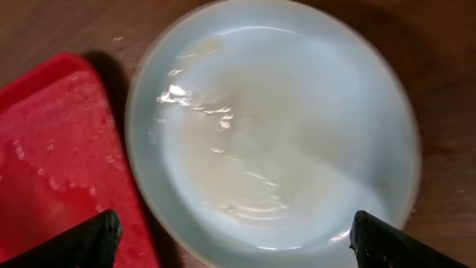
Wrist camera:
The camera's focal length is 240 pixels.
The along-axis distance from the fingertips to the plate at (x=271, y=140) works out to 8 centimetres.
